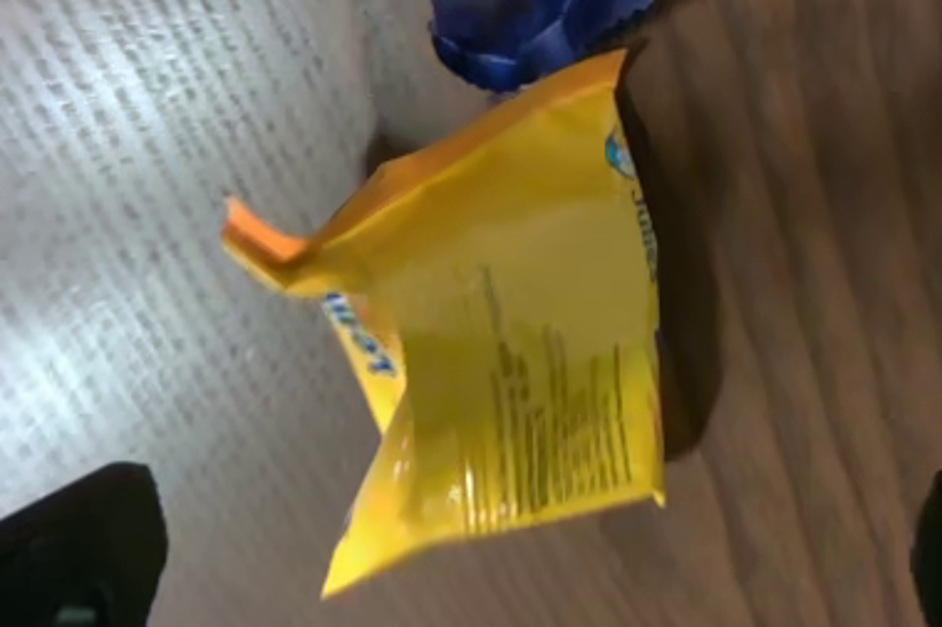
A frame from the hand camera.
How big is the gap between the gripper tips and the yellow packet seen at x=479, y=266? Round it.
3 cm
